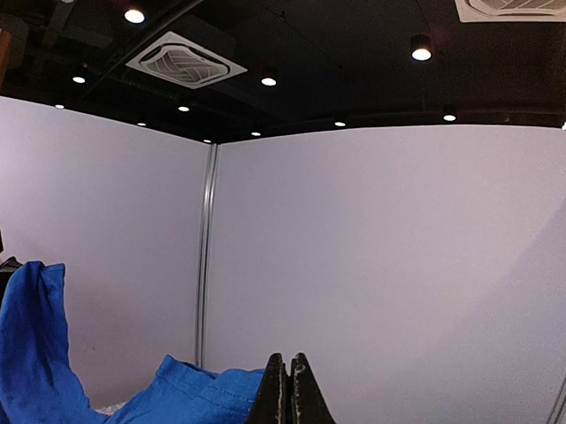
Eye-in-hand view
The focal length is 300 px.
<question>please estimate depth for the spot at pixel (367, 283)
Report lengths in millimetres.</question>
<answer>732 mm</answer>
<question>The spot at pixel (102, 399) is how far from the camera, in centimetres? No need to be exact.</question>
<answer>76 cm</answer>
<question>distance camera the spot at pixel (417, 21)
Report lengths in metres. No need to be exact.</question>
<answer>1.73 m</answer>
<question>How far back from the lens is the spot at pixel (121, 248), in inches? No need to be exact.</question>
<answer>34 in</answer>
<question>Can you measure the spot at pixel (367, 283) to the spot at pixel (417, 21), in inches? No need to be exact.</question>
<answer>78 in</answer>
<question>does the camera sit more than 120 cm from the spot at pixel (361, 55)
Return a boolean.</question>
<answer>true</answer>
